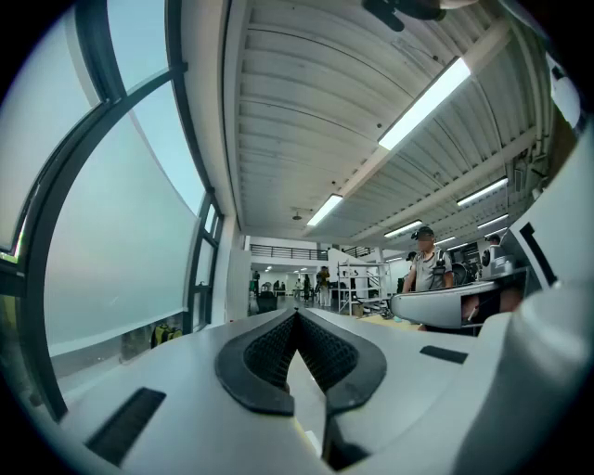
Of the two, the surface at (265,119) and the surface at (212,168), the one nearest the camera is the surface at (265,119).
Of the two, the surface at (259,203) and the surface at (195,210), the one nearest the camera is the surface at (195,210).
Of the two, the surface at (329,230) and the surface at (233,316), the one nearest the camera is the surface at (233,316).
